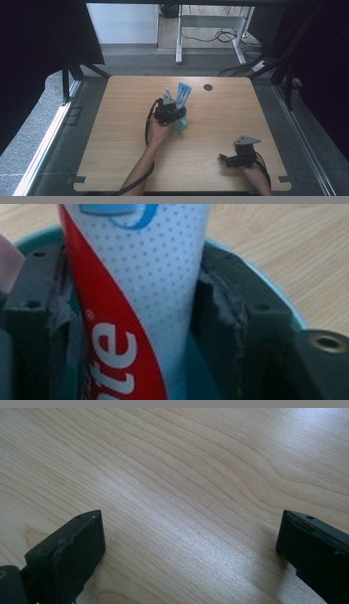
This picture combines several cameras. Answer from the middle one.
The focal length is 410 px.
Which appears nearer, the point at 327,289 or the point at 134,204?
the point at 134,204

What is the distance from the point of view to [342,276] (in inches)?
10.63

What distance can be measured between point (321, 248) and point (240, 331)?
223 mm

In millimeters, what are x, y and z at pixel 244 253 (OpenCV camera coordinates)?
(42, -30, 264)

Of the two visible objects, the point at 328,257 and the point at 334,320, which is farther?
the point at 328,257

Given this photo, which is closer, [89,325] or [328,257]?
[89,325]

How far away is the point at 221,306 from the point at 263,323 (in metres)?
0.010

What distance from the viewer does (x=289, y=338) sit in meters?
0.078

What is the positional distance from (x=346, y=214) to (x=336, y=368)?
0.266m

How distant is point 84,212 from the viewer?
6.9 centimetres

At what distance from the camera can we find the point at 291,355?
74 millimetres

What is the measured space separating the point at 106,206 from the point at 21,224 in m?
0.193

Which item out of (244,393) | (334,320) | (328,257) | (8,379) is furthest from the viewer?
(328,257)

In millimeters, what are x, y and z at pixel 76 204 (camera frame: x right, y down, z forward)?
(-17, -17, 69)

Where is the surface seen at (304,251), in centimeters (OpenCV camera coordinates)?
(8.1, -3.2, 27.7)

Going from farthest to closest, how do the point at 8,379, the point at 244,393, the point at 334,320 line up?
the point at 334,320
the point at 244,393
the point at 8,379

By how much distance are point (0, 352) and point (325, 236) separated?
0.863ft

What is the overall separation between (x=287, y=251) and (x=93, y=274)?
0.219m

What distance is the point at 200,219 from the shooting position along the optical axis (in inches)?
3.05

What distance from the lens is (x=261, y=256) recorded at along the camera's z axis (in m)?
0.266

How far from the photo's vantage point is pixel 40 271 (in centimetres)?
8.2

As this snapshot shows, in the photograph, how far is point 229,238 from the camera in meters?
0.270

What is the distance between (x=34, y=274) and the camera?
0.080 meters
